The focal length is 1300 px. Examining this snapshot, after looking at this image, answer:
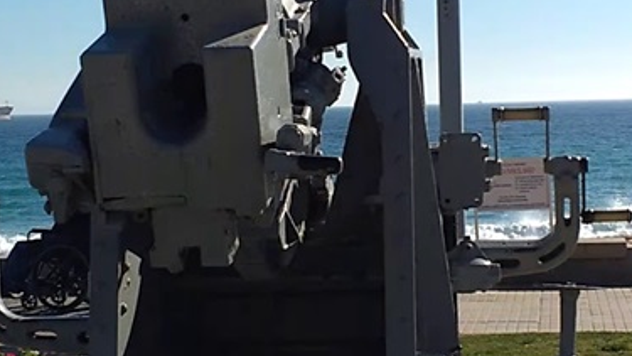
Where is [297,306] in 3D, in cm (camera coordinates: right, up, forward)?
(-7, -48, 496)

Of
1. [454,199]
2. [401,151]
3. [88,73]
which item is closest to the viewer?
[88,73]

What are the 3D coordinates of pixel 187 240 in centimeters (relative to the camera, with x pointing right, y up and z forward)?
(-36, -17, 368)

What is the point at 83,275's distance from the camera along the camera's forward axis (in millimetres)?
12347

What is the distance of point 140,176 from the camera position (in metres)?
3.56

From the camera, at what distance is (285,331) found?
499cm

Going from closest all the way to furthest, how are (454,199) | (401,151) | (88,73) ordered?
(88,73), (401,151), (454,199)

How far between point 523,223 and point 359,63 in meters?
39.5

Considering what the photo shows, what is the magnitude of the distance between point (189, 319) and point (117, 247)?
41.9 inches

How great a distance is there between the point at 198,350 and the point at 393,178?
125 cm

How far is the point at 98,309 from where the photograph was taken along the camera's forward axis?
3968 mm

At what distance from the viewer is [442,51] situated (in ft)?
35.5

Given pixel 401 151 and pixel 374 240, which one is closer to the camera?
pixel 401 151

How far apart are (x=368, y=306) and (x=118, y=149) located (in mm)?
1669

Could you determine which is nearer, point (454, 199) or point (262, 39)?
point (262, 39)

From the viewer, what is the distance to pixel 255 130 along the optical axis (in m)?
3.48

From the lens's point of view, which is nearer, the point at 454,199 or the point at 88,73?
the point at 88,73

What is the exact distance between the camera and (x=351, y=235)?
496cm

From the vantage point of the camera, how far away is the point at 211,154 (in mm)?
3514

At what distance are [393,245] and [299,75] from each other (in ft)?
2.12

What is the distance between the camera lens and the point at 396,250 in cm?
407

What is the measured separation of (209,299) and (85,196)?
1.28m

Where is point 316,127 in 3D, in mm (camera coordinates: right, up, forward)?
(0, 166, 4261)
